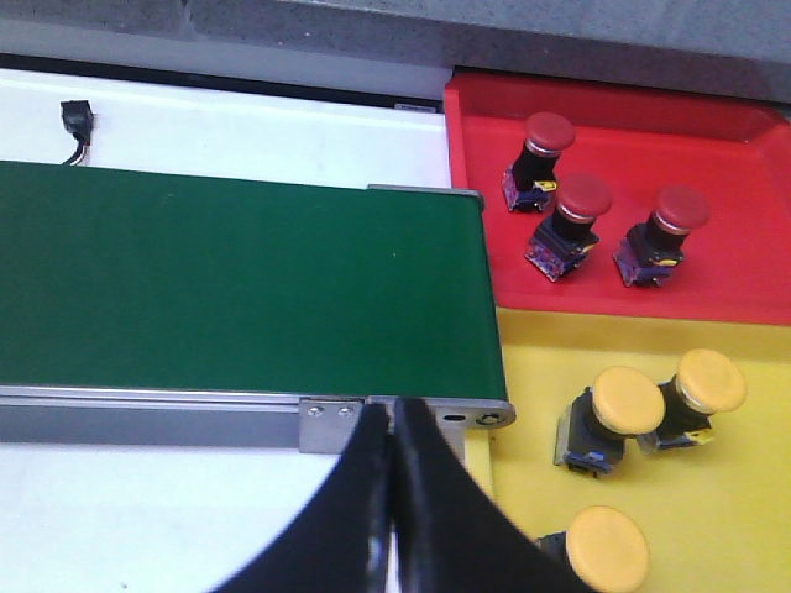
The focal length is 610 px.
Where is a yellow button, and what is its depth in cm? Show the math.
Position in the image: (608, 555)
Edge pixels: (566, 549), (648, 549)
Size in the image = 648 - 566 = 82 px
Physical size ~ 3.7 cm
Depth = focal length * physical size / size in the image = 610 * 3.7 / 82 = 27.5 cm
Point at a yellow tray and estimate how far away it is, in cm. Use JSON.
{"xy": [710, 505], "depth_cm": 36.7}
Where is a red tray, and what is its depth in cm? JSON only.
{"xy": [644, 138], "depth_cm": 56.9}
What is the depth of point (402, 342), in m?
0.33
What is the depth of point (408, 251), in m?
0.37
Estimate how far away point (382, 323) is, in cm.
33.8
